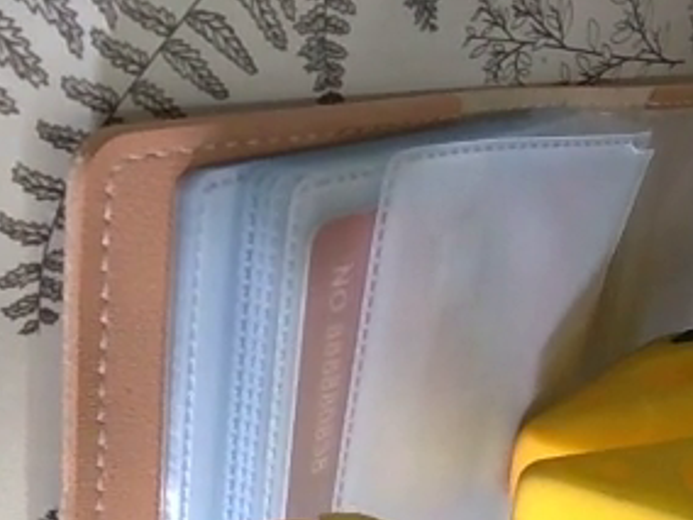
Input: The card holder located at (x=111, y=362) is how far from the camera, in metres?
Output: The distance between the lens and the card holder located at (x=111, y=362) is 0.105 m.
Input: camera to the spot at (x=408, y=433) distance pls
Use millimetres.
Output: The z-distance from the camera to the spot at (x=408, y=433) is 138 mm.
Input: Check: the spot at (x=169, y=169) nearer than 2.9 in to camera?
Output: Nope
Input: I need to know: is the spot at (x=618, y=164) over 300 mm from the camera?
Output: Nope
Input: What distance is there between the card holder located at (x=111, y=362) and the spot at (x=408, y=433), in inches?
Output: A string stretched from the card holder located at (x=111, y=362) to the spot at (x=408, y=433) would measure 2.0 in.
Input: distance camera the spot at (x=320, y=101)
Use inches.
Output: The camera sees the spot at (x=320, y=101) at a depth of 4.7 in.
